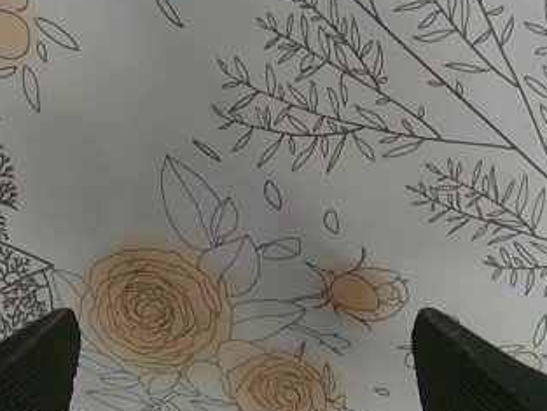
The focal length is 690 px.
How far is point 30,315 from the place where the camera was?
0.18 meters

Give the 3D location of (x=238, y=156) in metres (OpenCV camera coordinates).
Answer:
(-0.008, -0.011, 0.160)

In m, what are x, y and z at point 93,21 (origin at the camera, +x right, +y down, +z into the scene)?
(-0.039, -0.040, 0.150)

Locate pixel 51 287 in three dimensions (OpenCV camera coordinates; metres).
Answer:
(-0.059, 0.022, 0.180)

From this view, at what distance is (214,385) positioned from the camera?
0.19 metres

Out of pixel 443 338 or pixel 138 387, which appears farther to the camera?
pixel 138 387

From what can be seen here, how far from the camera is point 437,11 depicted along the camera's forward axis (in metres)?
0.14

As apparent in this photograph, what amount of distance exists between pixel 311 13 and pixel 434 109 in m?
0.03

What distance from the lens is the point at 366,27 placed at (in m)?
0.15

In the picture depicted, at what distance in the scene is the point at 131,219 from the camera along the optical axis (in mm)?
169

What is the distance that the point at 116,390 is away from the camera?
0.19m

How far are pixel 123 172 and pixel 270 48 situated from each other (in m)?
0.05

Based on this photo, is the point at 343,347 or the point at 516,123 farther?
the point at 343,347

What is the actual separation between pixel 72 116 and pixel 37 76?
1.2 centimetres

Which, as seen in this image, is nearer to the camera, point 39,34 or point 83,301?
point 39,34

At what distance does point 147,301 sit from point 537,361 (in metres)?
0.10

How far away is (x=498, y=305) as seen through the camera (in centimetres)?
17.1

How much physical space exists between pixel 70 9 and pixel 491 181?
10.1cm

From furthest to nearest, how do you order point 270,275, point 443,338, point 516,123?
1. point 270,275
2. point 516,123
3. point 443,338

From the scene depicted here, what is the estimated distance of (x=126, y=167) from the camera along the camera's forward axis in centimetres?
16.4

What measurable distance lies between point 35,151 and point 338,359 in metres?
0.09

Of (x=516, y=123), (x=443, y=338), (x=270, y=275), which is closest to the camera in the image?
(x=443, y=338)

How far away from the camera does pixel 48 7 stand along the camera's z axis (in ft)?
0.49
